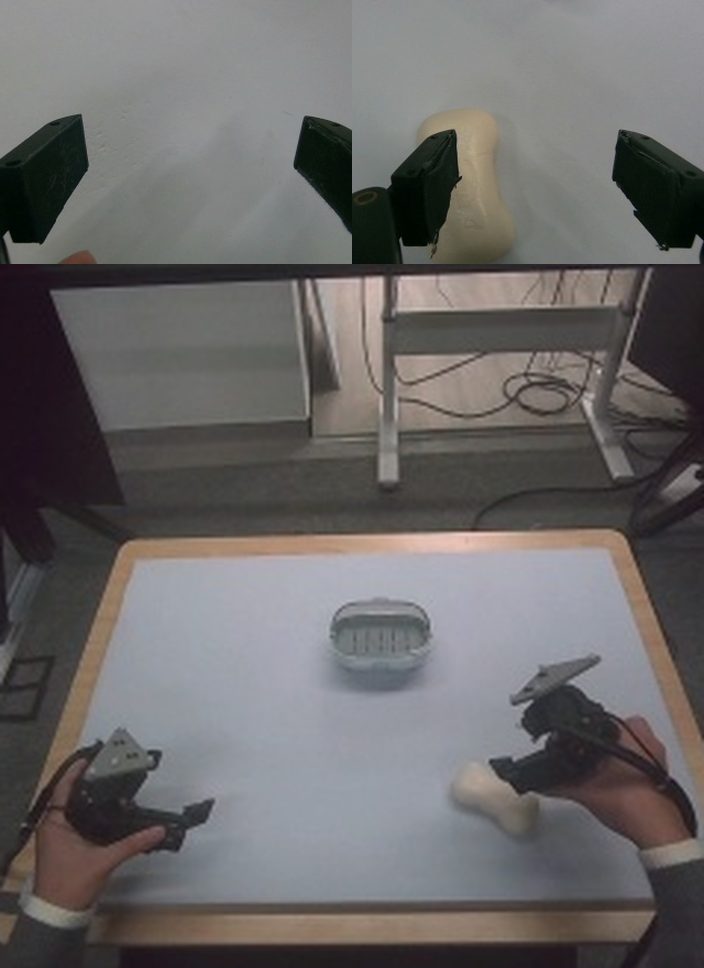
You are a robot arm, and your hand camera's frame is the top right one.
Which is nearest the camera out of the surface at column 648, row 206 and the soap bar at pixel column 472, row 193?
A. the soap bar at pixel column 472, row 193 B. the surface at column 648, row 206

B

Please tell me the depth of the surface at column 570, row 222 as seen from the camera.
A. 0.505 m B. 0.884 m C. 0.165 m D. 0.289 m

C

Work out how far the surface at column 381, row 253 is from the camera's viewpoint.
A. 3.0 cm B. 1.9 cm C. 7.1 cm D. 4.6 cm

D

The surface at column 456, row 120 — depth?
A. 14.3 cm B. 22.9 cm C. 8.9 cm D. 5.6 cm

A

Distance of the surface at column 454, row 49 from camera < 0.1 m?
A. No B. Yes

A

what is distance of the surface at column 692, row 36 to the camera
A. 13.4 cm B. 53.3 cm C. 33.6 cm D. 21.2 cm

D

